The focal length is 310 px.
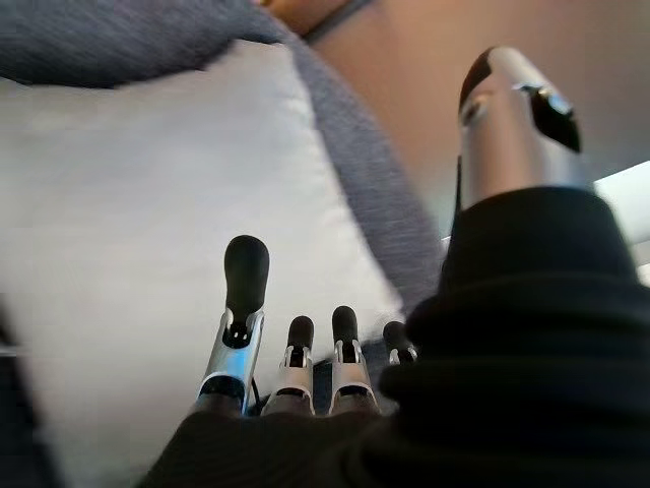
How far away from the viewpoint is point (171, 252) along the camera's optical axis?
0.259 meters

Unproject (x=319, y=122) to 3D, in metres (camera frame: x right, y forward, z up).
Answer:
(0.005, 0.466, 0.188)

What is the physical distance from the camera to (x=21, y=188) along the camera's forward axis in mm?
233

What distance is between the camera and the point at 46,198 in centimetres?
23.6

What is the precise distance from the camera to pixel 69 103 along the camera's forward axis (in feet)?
0.870

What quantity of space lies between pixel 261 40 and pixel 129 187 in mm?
269

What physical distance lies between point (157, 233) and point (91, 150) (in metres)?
0.085

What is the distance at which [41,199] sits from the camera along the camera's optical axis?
0.235 meters

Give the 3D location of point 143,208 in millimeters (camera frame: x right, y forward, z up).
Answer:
(-143, 258, 32)

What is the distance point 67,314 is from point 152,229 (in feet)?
0.279

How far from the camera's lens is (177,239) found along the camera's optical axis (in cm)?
26.4

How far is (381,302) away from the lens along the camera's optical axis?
1.248 feet

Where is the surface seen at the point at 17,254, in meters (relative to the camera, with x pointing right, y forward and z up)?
(-0.218, 0.228, -0.005)

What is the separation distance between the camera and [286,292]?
31.5 cm

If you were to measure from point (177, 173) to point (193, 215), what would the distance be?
40mm

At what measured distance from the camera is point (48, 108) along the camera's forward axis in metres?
0.257

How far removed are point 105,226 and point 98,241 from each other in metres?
0.013

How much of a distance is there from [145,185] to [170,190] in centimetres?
1.9
